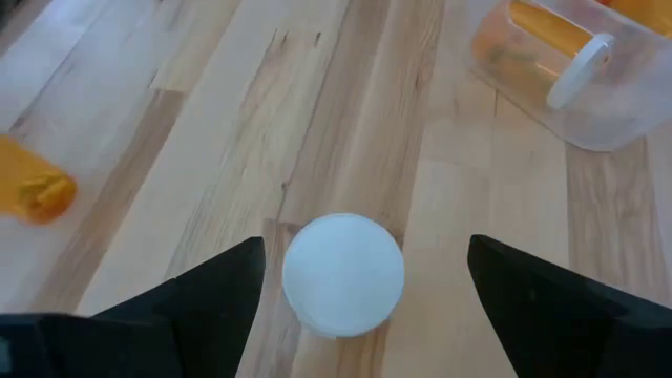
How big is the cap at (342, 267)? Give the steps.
Real size ≈ 4.5 cm
Endpoints: (342, 213), (342, 337)
Apparent size = 337 - 213 = 124 px
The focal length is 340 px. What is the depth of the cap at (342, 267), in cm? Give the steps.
Distance from the camera = focal length × real size / apparent size = 340 × 4.5 / 124 = 12.3 cm
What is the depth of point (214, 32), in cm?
29.2
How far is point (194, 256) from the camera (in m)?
0.206
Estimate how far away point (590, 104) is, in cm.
18.7
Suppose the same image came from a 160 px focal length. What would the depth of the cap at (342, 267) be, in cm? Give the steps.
Distance from the camera = focal length × real size / apparent size = 160 × 4.5 / 124 = 5.8 cm
